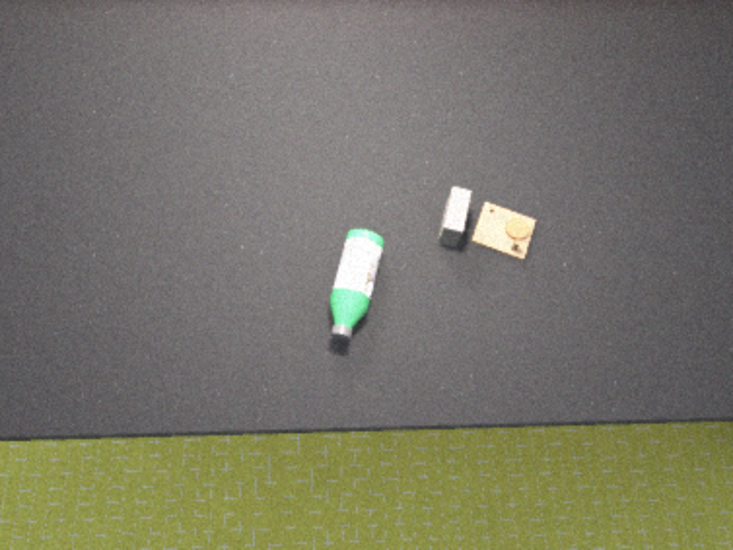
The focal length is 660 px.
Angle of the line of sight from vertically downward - 22°
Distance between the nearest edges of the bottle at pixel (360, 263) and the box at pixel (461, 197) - 9.2 centimetres
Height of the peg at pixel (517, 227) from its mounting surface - 0.8 centimetres
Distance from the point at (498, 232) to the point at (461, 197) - 9.3 centimetres
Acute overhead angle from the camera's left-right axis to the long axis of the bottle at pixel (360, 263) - 77°
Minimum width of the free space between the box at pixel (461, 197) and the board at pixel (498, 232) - 2.3 centimetres
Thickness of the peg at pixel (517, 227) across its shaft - 3.7 centimetres
